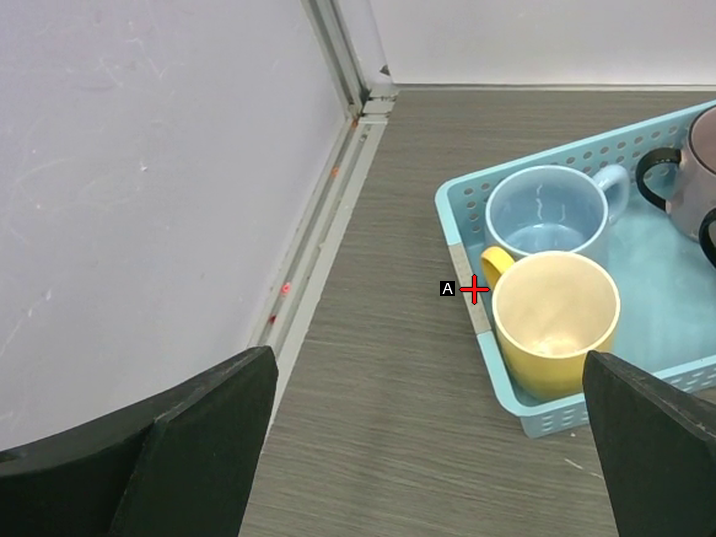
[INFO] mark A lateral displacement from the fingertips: 30 mm right.
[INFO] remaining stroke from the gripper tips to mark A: 164 mm.
